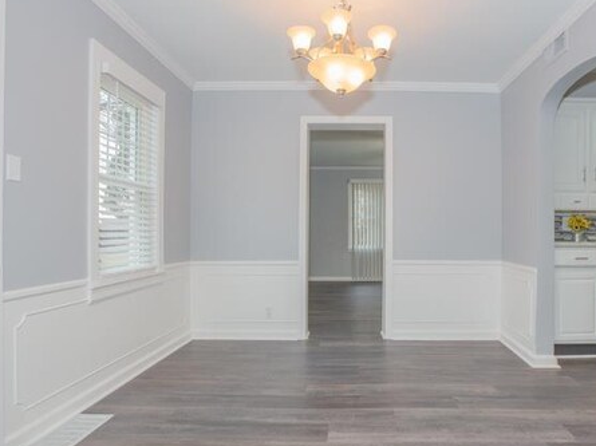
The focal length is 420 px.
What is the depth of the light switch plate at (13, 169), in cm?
206.1
